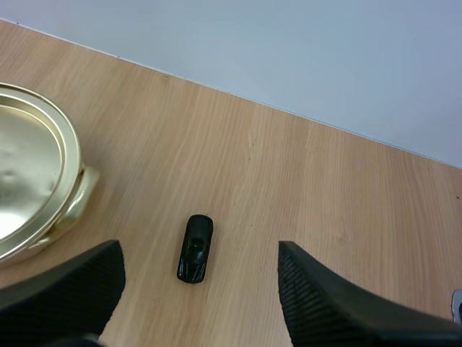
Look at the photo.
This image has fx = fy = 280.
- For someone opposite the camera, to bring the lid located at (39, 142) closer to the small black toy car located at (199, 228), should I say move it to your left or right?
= left
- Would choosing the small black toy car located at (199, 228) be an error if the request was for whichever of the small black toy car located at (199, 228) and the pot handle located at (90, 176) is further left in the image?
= yes
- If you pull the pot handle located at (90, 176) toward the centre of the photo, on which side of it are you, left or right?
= right
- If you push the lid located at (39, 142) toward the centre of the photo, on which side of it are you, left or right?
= left
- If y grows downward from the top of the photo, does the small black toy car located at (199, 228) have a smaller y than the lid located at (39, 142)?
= no
